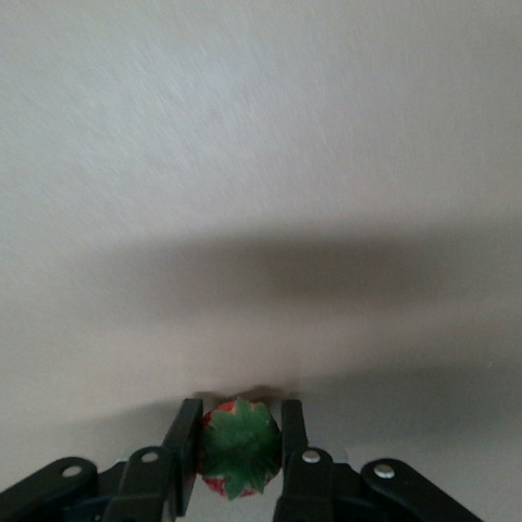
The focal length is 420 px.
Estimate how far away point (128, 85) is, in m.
0.141
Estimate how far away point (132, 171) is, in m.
0.145
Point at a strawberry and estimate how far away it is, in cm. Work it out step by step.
Position in the image: (238, 446)
Edge pixels: (238, 496), (244, 399)
Apparent size = √((244 − 238)² + (496 − 399)²) = 97 px
True size ≈ 3.1 cm
Depth = focal length × true size ÷ apparent size = 420 × 3.1 ÷ 97 = 13.4 cm
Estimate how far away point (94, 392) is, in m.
0.160
